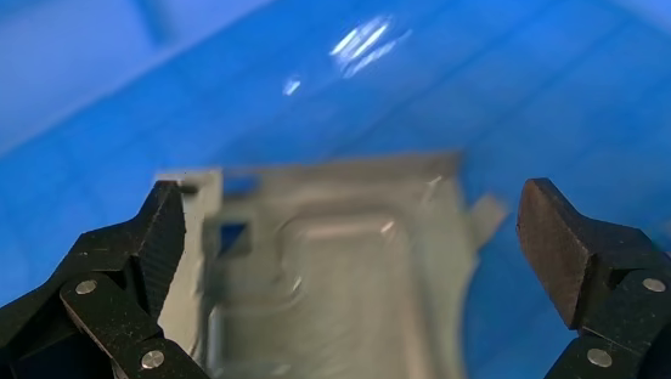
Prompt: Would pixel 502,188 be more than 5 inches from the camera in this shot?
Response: Yep.

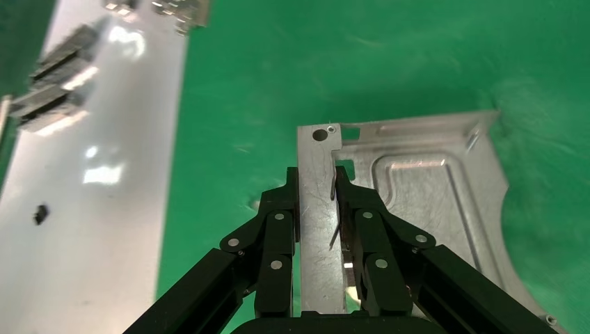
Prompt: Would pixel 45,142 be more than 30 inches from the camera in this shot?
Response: Nope.

